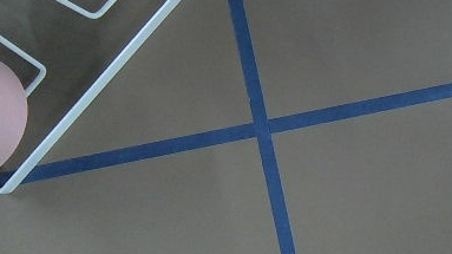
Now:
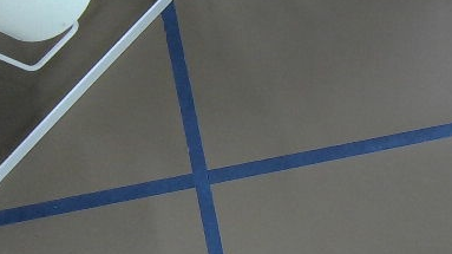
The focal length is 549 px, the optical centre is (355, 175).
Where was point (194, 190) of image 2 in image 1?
[255, 140]
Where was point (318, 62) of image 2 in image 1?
[377, 8]
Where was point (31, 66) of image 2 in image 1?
[93, 14]
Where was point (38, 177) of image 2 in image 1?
[102, 127]
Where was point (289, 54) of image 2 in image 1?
[348, 1]
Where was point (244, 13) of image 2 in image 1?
out of view
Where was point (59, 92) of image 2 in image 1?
[119, 41]
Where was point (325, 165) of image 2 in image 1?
[384, 115]
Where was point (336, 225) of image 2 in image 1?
[396, 174]
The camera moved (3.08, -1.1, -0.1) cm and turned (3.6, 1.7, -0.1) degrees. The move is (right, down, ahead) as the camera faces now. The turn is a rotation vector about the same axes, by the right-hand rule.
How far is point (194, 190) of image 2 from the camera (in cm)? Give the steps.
In image 1: (255, 140)
Lens distortion: small
With the camera's turn undone = (255, 140) rotated by (-3.6, -1.7, 0.1) degrees = (238, 174)
Disparity in x = 238 - 194 = 44 px
Pixels from centre = 238 - 355 = -117 px
Depth = (focal length · move right - pixels from centre · move ahead) / disparity = (549 · 3.08 - (-117) · (-0.1)) / 44 = (1690.92 - 11.7) / 44 = 1679.22 / 44 = 38.2 cm
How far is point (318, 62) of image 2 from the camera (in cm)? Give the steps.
In image 1: (377, 8)
Lens distortion: small
With the camera's turn undone = (377, 8) rotated by (-3.6, -1.7, 0.1) degrees = (361, 45)
Disparity in x = 361 - 318 = 43 px
Pixels from centre = 361 - 355 = 6 px
Depth = (focal length · move right - pixels from centre · move ahead) / disparity = (549 · 3.08 - 6 · (-0.1)) / 43 = (1690.92 - (-0.6)) / 43 = 1691.52 / 43 = 39.3 cm
